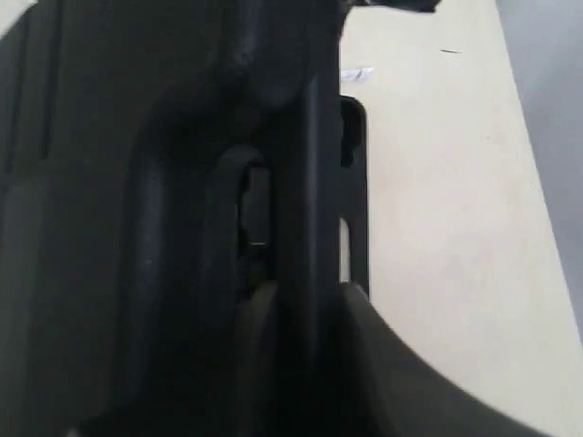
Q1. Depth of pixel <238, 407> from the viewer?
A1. 6.4 centimeters

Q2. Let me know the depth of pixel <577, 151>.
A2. 71.3 centimeters

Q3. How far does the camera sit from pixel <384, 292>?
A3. 36.7 centimeters

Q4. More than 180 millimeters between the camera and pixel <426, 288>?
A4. yes

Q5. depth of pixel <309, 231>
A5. 10.1 centimeters

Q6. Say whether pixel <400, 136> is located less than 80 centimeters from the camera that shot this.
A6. yes

